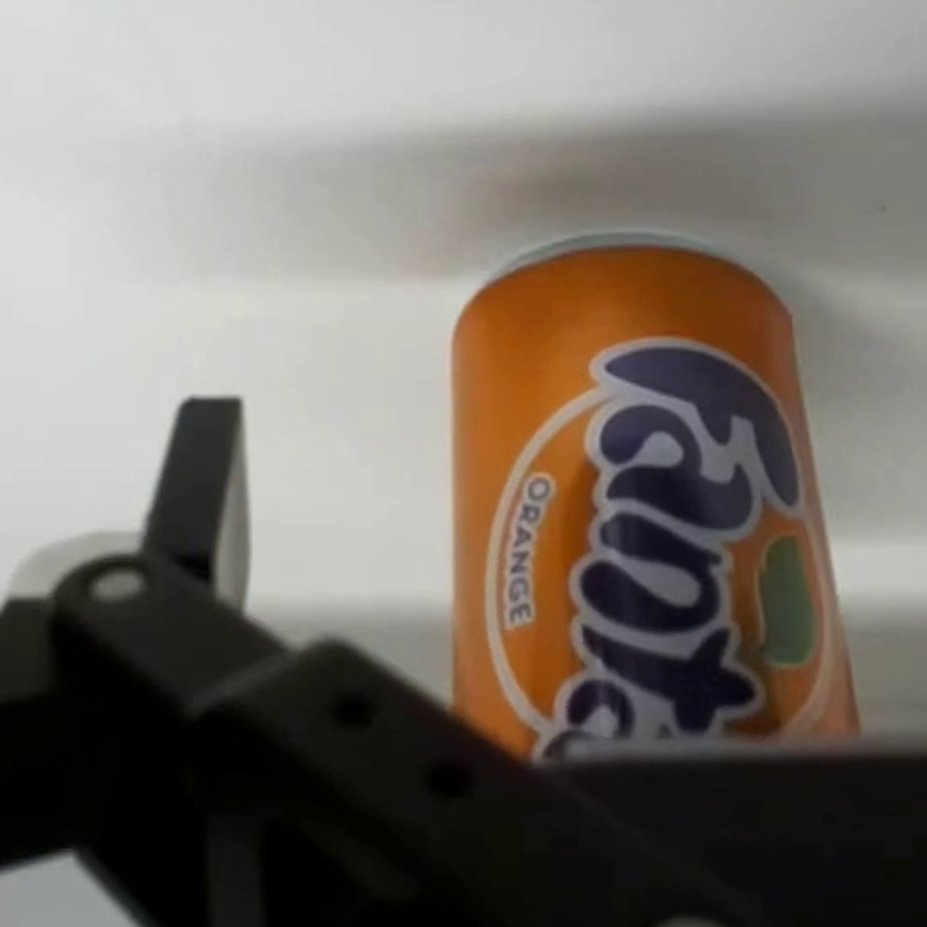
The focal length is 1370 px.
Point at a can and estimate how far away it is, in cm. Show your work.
Location: (624, 472)
Opposite edges: (454, 505), (814, 483)
Size in pixels = √((814 - 454)² + (505 - 483)²) = 361 px
Real size ≈ 5.3 cm
Depth = focal length · real size / size in pixels = 1370 · 5.3 / 361 = 20.1 cm
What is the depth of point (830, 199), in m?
0.206
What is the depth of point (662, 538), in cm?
18.5
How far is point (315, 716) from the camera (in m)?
0.089
